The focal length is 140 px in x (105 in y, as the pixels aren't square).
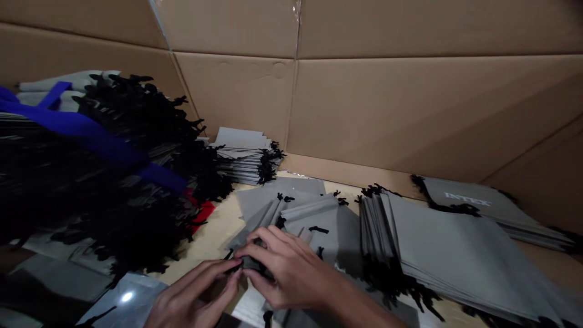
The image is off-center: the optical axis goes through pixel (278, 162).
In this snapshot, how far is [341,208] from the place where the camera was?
0.391 meters

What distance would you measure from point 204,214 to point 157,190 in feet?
0.531

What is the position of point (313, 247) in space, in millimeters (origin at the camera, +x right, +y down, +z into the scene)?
(72, 232, 294)

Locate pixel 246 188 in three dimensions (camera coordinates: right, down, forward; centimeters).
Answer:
(-10.3, 11.0, 46.6)

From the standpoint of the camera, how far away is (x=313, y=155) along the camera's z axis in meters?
0.656

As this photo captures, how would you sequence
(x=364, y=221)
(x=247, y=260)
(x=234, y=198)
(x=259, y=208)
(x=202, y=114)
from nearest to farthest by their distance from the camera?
(x=247, y=260) → (x=364, y=221) → (x=259, y=208) → (x=234, y=198) → (x=202, y=114)

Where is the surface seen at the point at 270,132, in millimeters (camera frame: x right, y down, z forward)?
(-32, -175, 619)

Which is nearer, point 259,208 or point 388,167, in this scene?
point 259,208

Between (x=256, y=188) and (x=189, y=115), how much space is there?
418mm

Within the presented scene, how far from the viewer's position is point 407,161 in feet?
1.865

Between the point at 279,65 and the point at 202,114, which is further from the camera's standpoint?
the point at 202,114

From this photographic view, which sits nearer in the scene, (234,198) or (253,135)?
(234,198)

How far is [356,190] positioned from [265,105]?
509mm

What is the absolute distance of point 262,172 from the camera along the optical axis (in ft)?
1.482

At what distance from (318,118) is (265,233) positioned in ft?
1.768

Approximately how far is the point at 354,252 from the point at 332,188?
22.3cm

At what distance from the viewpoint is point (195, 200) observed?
13.12 inches

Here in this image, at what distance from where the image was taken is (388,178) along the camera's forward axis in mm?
531

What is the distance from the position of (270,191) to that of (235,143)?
0.269m

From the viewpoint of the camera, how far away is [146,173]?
0.224 metres

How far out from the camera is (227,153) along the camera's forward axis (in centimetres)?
43.8

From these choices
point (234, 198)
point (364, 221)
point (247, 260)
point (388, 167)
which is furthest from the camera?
point (388, 167)

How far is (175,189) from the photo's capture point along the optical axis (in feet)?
0.907
